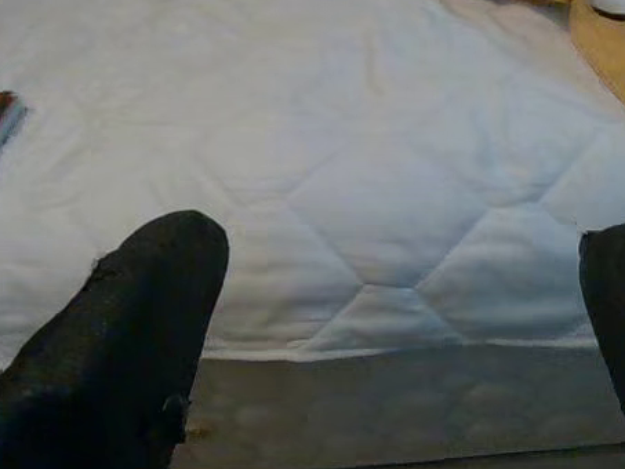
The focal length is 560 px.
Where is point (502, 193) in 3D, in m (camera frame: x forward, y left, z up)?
(0.406, -0.141, 0.030)

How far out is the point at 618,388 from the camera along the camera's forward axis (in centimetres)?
8.4

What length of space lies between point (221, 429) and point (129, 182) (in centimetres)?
24.2

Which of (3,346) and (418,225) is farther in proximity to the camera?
(3,346)

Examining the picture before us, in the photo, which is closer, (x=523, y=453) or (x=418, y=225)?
(x=418, y=225)

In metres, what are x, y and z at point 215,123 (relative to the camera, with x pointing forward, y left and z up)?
(0.527, 0.089, 0.103)

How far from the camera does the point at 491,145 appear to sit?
1.391ft

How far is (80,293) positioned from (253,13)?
2.168ft

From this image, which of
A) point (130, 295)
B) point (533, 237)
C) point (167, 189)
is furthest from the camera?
point (167, 189)

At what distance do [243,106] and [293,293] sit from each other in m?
0.20

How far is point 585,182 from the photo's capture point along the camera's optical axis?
39.2 centimetres

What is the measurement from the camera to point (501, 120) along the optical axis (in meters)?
0.43

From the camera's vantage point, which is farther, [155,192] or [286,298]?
[155,192]

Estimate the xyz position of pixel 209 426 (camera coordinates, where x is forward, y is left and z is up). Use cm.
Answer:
(54.0, 9.4, -17.7)

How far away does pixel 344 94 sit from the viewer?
0.51 meters

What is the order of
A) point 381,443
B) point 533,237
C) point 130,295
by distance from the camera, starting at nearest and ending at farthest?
point 130,295 → point 533,237 → point 381,443

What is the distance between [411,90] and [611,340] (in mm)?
427

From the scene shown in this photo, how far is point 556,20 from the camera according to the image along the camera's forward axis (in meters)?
0.50

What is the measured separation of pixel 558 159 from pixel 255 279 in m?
0.24

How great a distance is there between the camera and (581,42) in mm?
446

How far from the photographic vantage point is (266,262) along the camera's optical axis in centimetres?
43.4

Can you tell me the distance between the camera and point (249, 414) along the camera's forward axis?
0.52m

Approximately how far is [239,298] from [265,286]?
0.077ft
